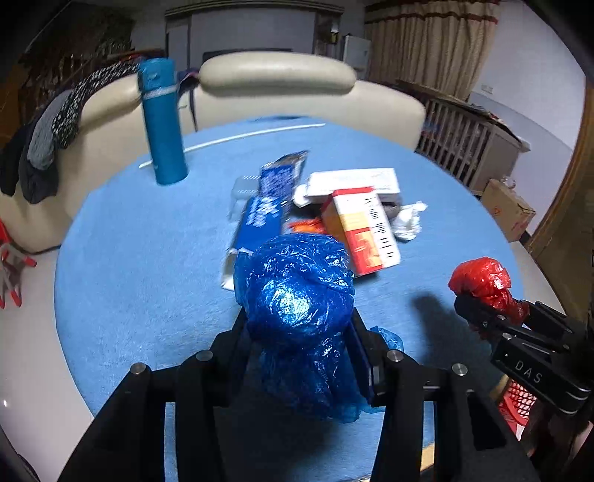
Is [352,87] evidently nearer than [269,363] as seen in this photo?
No

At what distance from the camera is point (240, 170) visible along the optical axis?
0.393 meters

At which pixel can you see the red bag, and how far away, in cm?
(480, 278), 13.1 cm

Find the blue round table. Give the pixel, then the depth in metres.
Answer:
(129, 241), 0.249 metres

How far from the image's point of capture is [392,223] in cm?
28.6

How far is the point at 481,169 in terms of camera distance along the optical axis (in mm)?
1294

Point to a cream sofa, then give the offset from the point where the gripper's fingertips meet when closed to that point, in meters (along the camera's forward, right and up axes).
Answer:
[278,74], offset (0.414, -0.053, 0.592)

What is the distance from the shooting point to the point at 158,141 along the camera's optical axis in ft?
0.973

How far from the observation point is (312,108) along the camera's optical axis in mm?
670

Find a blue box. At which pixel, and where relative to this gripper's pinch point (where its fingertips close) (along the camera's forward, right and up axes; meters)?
(260,218), offset (0.078, -0.033, 0.068)

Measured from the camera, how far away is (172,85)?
9.13 inches

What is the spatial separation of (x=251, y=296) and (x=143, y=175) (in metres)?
0.445

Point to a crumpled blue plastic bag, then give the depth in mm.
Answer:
[297, 289], 98 mm

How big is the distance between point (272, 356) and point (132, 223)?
0.304 metres

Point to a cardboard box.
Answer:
(508, 208)

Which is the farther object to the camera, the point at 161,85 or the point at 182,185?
the point at 182,185

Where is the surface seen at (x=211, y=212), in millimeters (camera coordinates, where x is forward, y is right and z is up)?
(301, -119, 59)

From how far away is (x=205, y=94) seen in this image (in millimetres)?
568

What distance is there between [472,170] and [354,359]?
2.061 meters

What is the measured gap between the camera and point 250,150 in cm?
46.9

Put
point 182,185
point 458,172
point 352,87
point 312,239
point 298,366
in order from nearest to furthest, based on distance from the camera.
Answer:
1. point 298,366
2. point 312,239
3. point 182,185
4. point 352,87
5. point 458,172

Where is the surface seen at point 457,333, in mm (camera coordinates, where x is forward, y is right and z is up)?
(193, 177, -86)

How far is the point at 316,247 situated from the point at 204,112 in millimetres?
753
